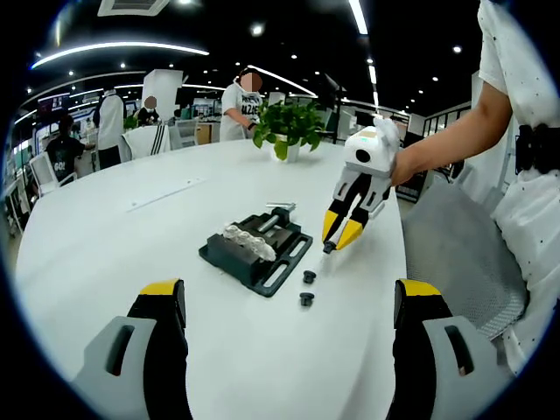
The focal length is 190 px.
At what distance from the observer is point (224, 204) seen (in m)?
0.43

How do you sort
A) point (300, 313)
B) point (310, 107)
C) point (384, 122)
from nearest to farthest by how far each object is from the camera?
point (300, 313)
point (384, 122)
point (310, 107)

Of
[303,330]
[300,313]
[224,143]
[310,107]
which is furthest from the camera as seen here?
[224,143]

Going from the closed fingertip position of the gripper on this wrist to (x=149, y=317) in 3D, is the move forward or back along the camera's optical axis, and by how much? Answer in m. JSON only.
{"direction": "back", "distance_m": 0.062}

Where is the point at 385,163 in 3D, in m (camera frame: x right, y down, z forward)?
(0.141, -0.057, 0.233)

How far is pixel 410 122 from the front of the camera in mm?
4959

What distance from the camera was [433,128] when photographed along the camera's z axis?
13.918 feet

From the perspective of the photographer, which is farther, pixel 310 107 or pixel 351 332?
pixel 310 107

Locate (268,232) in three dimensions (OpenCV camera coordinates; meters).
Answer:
(-0.031, 0.049, 0.307)

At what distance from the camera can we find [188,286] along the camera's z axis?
8.07 inches

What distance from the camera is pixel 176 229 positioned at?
310 mm

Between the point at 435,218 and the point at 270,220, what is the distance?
1.184ft

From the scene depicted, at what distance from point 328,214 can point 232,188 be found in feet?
1.09

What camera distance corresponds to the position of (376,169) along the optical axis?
0.25 metres

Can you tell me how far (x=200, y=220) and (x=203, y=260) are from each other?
0.403 feet

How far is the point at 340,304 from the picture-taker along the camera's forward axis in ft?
0.69

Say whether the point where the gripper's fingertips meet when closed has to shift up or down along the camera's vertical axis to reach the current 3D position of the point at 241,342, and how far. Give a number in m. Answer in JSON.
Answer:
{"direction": "down", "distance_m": 0.089}

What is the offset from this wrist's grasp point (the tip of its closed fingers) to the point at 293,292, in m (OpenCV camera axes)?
(0.006, 0.060, 0.109)

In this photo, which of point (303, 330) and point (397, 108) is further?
point (397, 108)

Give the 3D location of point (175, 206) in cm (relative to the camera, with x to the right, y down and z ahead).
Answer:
(-26.6, 0.9, 38.7)

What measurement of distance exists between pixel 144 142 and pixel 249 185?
2.741 ft

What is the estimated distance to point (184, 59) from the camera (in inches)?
138.80

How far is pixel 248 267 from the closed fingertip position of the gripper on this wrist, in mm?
107

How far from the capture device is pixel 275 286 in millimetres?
225

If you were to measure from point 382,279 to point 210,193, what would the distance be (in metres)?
0.45

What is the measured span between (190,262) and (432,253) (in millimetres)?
432

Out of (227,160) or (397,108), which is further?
(397,108)
